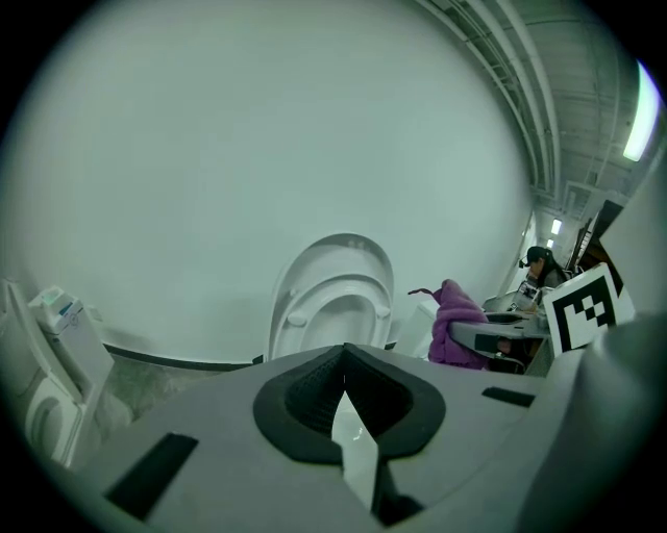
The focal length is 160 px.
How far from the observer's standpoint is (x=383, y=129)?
0.574 metres

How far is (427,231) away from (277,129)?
0.947 m

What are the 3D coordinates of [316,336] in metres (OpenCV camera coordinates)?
(-0.068, 0.219, 0.460)

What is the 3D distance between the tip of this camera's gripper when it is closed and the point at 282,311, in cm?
27.3

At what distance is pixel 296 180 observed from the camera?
0.555m

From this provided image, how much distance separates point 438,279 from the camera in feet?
3.745

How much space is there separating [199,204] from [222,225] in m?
0.120

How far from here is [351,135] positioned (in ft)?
1.798

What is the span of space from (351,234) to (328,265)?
0.101 meters

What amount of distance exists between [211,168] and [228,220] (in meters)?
0.206

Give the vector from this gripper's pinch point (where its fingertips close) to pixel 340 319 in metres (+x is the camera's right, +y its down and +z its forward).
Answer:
(-0.002, 0.112, 0.365)

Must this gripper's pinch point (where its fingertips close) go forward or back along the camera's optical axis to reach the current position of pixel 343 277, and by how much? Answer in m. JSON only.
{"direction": "forward", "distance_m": 0.265}

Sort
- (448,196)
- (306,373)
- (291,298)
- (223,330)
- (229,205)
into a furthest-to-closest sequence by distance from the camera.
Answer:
(448,196) > (223,330) > (229,205) > (291,298) > (306,373)

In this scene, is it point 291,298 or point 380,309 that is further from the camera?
point 380,309

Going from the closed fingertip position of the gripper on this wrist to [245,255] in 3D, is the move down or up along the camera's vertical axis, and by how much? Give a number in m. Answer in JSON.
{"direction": "up", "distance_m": 0.095}

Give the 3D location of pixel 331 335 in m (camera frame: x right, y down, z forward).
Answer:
(-0.021, 0.226, 0.484)

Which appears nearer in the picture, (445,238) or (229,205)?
(229,205)

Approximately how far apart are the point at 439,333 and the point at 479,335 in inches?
2.21

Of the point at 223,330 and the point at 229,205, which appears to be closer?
the point at 229,205

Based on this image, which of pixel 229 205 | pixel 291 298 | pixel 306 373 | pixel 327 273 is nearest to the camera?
pixel 306 373

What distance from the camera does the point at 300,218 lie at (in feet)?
2.035

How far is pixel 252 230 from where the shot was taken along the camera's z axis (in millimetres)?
569

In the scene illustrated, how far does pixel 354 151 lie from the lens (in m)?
0.581

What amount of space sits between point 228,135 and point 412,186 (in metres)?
0.852

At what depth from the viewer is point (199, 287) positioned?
22.14 inches

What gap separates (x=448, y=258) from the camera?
3.609 feet

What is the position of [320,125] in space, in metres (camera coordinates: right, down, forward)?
(-0.070, -0.547, 0.493)
